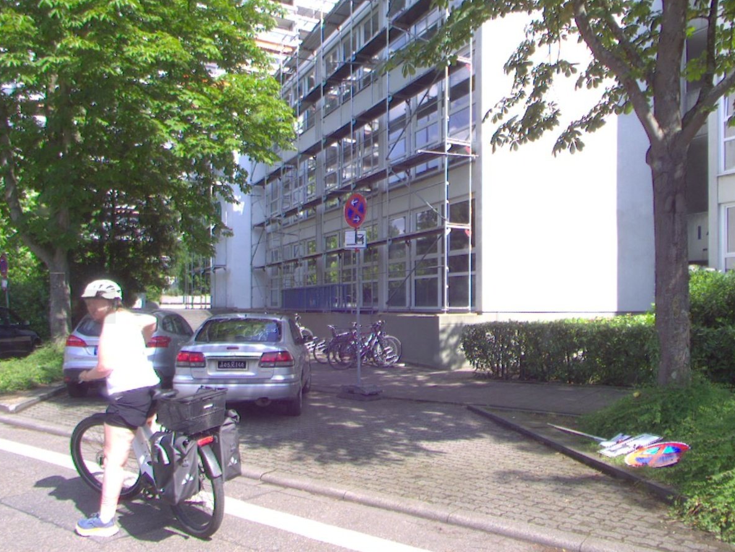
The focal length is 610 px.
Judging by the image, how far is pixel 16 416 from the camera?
8.79 m

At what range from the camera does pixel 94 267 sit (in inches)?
811

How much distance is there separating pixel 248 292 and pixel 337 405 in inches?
870

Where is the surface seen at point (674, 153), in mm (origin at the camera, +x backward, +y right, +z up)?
(-6396, 3334, 1277)

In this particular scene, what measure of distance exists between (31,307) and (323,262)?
37.8 ft

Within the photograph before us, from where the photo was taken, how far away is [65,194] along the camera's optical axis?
1354 cm

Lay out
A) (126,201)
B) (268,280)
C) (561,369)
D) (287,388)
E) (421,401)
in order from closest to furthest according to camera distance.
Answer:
(287,388) < (421,401) < (561,369) < (126,201) < (268,280)

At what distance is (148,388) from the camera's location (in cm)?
435

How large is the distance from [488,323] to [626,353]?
4767 mm

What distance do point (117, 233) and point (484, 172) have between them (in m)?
12.1

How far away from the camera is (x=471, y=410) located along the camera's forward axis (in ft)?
29.8

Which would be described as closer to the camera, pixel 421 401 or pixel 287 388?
pixel 287 388

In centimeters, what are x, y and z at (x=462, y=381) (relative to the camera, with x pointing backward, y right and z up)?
(-1228, 196, -209)

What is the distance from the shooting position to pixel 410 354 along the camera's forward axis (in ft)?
51.6

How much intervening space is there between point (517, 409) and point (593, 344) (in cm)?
274

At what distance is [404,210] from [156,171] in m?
7.56

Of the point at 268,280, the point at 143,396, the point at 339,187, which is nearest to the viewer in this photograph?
the point at 143,396

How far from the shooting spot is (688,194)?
6.34 metres

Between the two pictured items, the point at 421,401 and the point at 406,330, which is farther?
the point at 406,330

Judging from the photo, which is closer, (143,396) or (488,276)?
(143,396)

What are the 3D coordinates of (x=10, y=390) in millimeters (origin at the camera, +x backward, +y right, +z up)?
(-10802, -6046, -1893)

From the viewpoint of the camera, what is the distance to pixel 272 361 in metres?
8.01

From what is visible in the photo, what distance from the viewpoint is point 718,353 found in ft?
31.3
